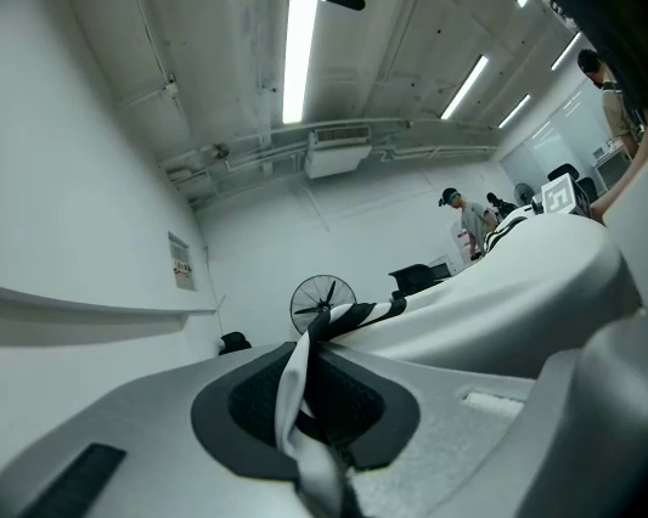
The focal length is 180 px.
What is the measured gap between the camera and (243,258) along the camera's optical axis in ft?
7.92

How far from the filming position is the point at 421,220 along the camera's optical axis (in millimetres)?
3276

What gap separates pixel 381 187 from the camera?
10.813 feet

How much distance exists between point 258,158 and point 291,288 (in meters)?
1.88

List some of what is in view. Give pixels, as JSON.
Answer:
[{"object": "striped fabric", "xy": [299, 387]}]

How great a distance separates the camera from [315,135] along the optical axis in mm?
2095

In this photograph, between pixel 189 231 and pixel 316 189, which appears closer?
pixel 189 231

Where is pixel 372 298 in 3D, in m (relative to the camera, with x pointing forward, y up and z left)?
(2.675, -0.582, -0.717)

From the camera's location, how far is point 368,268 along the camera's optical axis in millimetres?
2792

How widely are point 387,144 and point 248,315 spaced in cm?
357.6

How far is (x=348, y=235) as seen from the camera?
2.87 m

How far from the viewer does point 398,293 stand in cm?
138.0

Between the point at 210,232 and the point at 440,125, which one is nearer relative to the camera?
the point at 210,232

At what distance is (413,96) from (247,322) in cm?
484.0

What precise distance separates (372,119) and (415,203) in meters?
1.83

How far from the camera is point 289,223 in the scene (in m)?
2.71

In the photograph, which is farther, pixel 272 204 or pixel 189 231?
pixel 272 204

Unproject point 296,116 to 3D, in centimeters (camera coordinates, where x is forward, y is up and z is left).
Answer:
(150.8, 141.3, 24.6)
